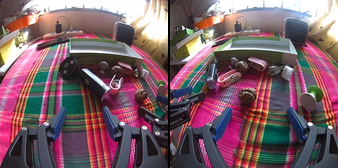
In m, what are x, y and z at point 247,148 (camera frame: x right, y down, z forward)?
(-0.011, 0.086, 0.081)

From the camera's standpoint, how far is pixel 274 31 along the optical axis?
1.712ft

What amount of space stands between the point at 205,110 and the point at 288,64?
20.8cm

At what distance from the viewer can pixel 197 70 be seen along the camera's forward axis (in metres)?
0.226

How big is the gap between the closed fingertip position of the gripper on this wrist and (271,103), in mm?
22

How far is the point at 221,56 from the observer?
21.9 cm

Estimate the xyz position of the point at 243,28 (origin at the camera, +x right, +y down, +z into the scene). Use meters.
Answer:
(-0.102, -0.480, 0.571)

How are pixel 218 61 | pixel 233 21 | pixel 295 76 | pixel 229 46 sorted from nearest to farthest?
pixel 295 76, pixel 218 61, pixel 229 46, pixel 233 21

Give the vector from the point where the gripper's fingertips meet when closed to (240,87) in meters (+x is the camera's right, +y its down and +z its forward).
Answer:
(-0.037, -0.034, 0.029)

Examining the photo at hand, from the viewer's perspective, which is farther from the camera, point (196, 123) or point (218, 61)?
point (218, 61)

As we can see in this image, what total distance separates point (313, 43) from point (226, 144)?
65.7cm

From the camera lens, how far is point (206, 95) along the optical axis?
0.487 feet

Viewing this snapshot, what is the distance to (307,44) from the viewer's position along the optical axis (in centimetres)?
34.1

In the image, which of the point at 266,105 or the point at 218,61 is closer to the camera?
the point at 266,105

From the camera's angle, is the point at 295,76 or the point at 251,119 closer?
the point at 251,119

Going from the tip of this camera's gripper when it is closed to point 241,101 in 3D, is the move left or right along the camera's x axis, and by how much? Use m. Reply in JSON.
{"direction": "left", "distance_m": 0.029}

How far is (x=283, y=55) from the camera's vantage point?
0.177m

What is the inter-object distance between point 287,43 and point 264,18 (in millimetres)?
408

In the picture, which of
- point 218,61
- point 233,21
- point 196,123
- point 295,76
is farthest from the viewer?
point 233,21

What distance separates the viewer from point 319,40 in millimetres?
382

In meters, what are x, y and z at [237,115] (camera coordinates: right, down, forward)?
(-0.027, 0.049, 0.117)

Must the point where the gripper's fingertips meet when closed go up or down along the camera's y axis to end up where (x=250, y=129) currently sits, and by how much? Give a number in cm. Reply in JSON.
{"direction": "down", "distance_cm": 2.4}

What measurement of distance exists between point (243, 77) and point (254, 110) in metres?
0.083

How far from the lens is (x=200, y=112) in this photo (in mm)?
121

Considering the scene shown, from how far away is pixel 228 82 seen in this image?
0.161 meters

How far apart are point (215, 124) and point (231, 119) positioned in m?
0.045

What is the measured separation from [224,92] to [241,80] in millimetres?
46
